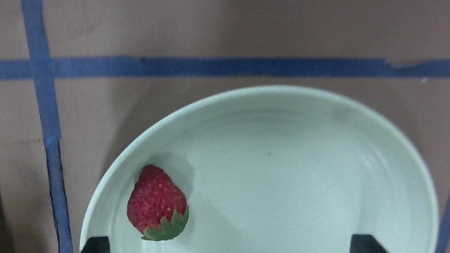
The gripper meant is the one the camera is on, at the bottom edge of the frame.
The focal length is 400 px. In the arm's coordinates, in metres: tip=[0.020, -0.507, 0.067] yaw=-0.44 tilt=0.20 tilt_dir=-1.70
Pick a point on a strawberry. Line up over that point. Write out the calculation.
Strawberry: at (156, 211)
Where the gripper would land: (216, 173)
Offset right in the image ≈ -0.032 m
Offset up in the image ≈ -0.008 m
Image right, in the arm's axes = (cos(yaw), sin(yaw)) = (cos(-0.44), sin(-0.44)) = (0.905, -0.426)
Image up, in the arm's axes = (-sin(yaw), cos(yaw)) = (0.426, 0.905)
Move = offset right · image right + offset up · image up = -0.032 · (0.905, -0.426) + (-0.008) · (0.426, 0.905) = (-0.032, 0.006) m
Goal = tip + move = (0.020, -0.507) + (-0.032, 0.006) = (-0.012, -0.501) m
Length of the move = √((-0.032)² + 0.006²) = 0.033 m
Lined up already (within 0.02 m)? 0.033 ≥ 0.02, so no
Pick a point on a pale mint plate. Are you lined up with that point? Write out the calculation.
Pale mint plate: at (285, 170)
Where the gripper would land: (216, 173)
Offset right in the image ≈ 0.038 m
Offset up in the image ≈ -0.001 m
Image right, in the arm's axes = (cos(yaw), sin(yaw)) = (cos(-0.44), sin(-0.44)) = (0.905, -0.426)
Image up, in the arm's axes = (-sin(yaw), cos(yaw)) = (0.426, 0.905)
Move = offset right · image right + offset up · image up = 0.038 · (0.905, -0.426) + (-0.001) · (0.426, 0.905) = (0.034, -0.017) m
Goal = tip + move = (0.020, -0.507) + (0.034, -0.017) = (0.054, -0.524) m
Length of the move = √(0.034² + (-0.017)²) = 0.038 m
Lined up (within 0.02 m)? 0.038 ≥ 0.02, so no
